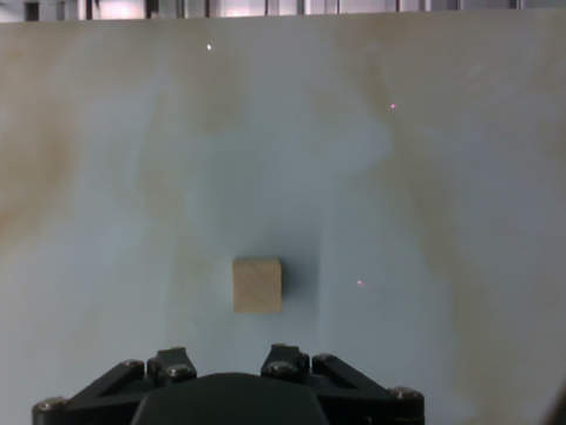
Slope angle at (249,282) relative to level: 2°
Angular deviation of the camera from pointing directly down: 5°
